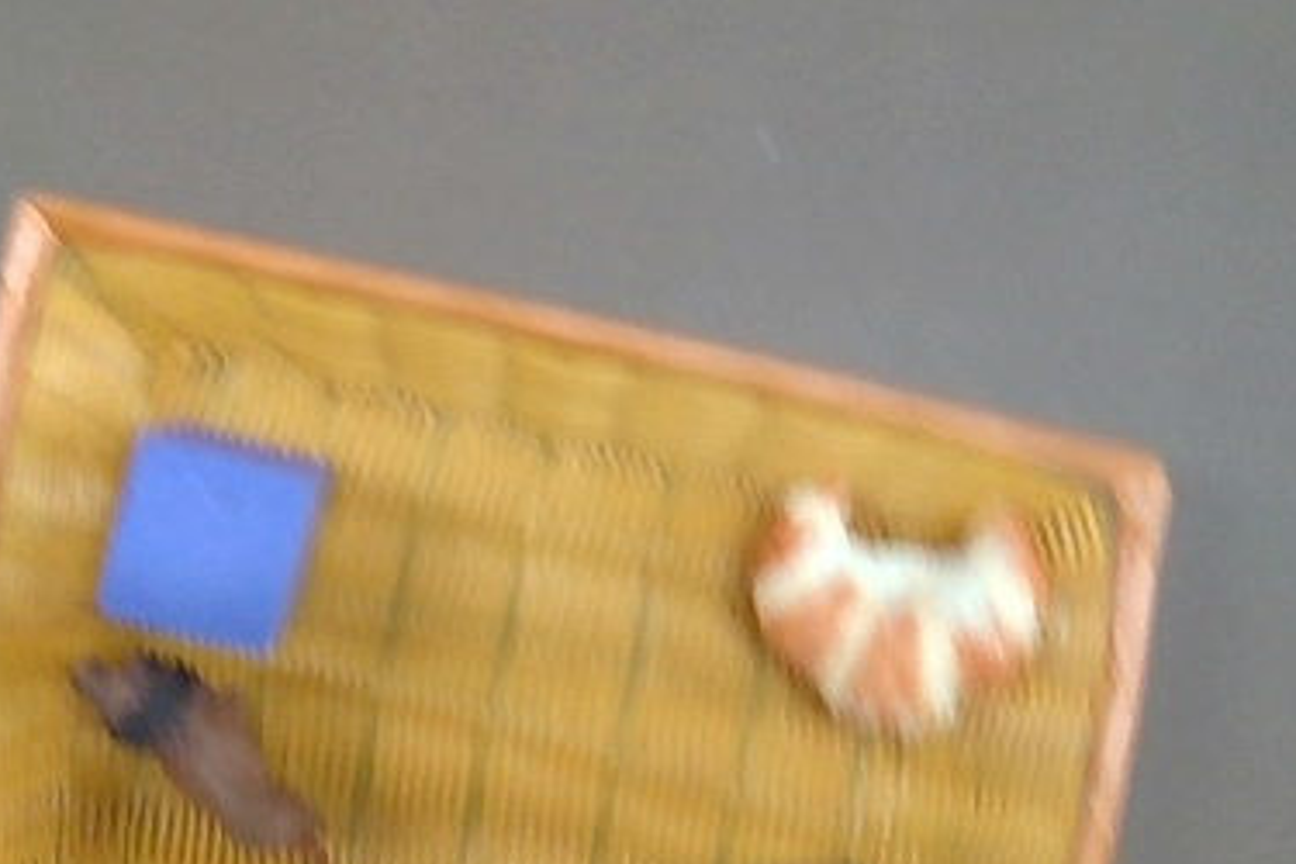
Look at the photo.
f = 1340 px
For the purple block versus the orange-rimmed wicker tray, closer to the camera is the purple block.
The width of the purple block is 6.3 cm.
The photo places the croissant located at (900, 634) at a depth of 45.2 cm.
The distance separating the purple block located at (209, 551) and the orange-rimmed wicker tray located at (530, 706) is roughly 13.6 cm.
